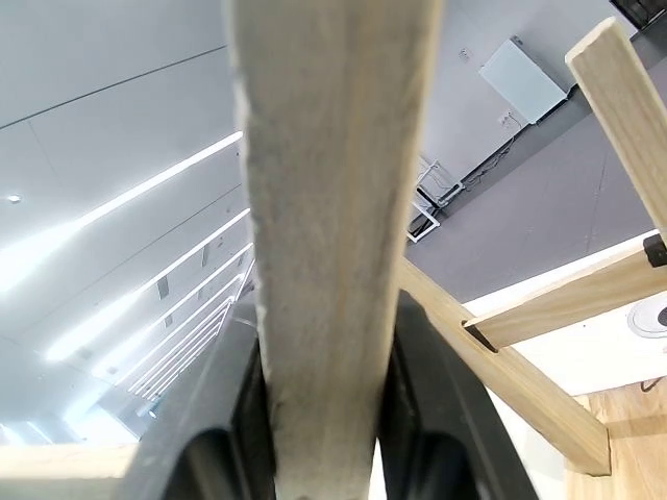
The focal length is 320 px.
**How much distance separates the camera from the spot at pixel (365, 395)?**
2.4 inches

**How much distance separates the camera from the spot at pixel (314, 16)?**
1.6 inches

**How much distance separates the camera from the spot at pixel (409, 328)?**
2.6 inches

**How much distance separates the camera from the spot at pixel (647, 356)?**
10.3 inches

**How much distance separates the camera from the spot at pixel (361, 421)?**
2.5 inches

